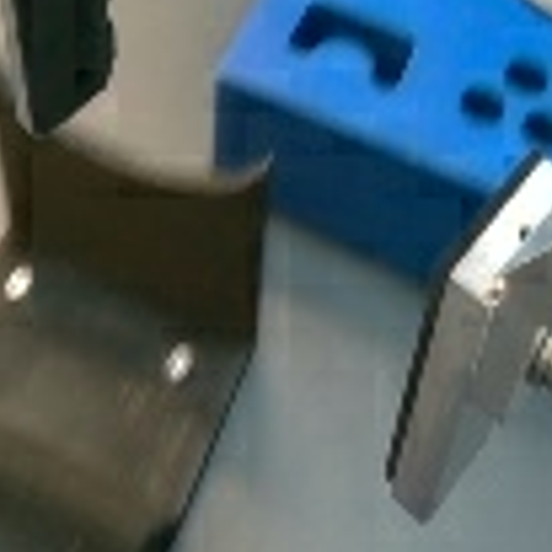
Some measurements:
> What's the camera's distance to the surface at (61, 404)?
32.2 centimetres
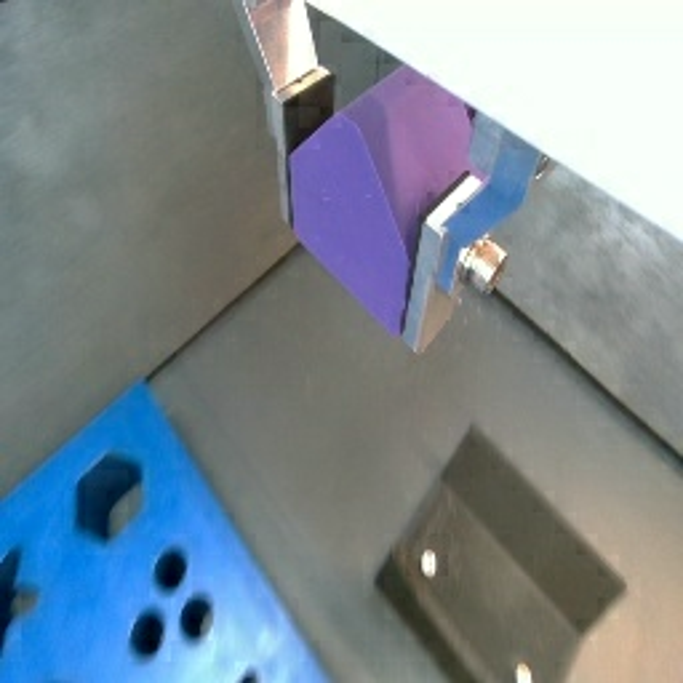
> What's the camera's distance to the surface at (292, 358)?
35.9 centimetres
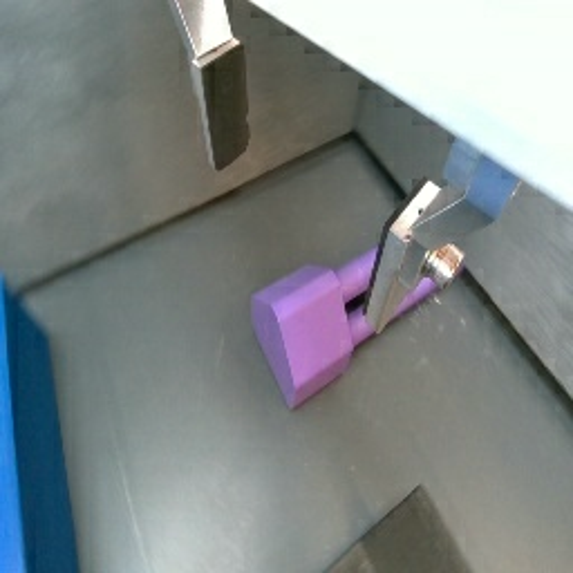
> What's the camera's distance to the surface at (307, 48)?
28.6 centimetres
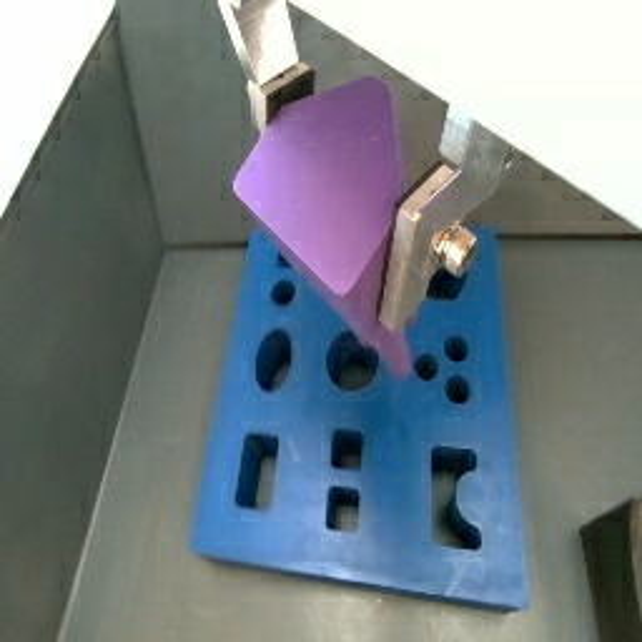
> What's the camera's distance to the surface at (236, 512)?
28.8 centimetres
